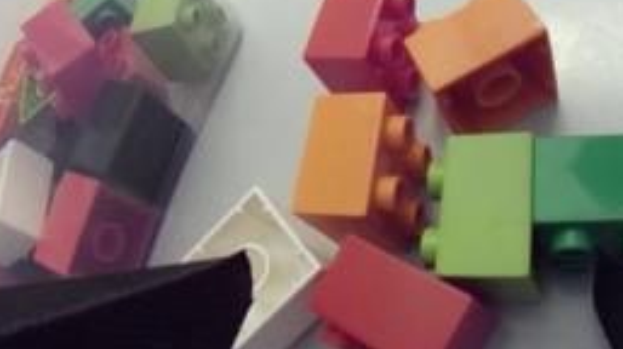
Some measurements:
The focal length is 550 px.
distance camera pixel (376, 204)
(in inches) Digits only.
4.9

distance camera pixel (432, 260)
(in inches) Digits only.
4.5

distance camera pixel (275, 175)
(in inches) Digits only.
6.9

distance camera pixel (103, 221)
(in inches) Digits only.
6.4

